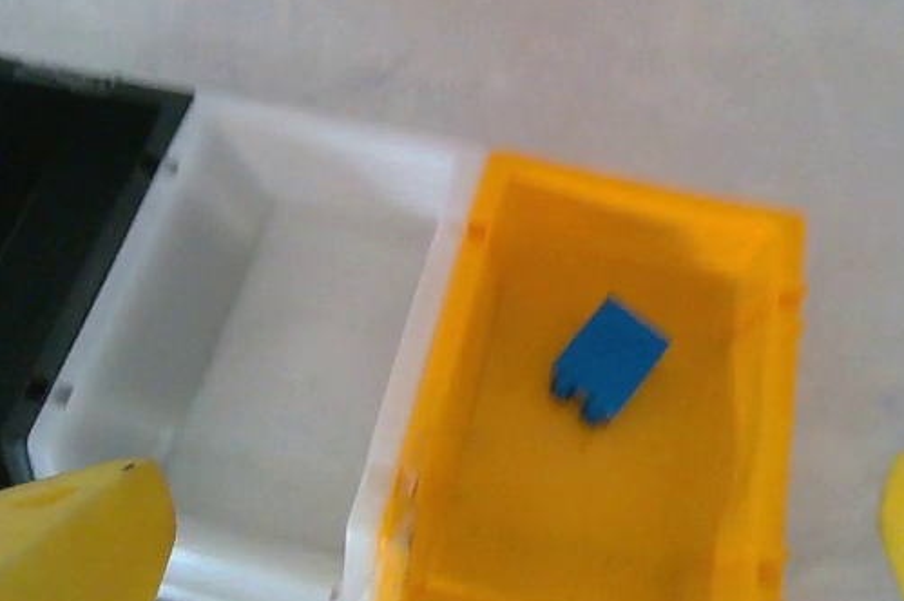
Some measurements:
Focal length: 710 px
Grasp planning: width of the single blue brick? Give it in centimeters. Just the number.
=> 4.1
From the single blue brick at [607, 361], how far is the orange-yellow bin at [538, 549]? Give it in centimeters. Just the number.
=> 8.1
